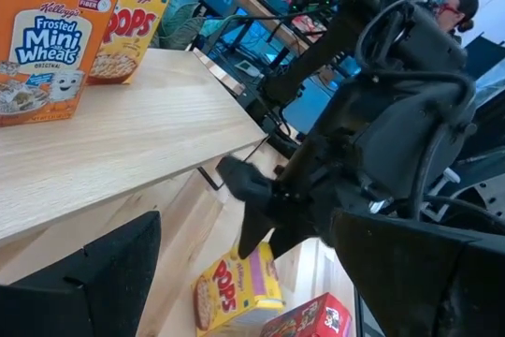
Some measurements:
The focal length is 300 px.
<question>Work out how much the end effector should move sideways and vertically to point at the orange cereal box located at (30,40).</question>
<answer>12.8 cm to the left and 6.8 cm up, roughly.</answer>
<question>the depth at the orange cereal box located at (30,40)?</question>
<answer>18.9 cm.</answer>
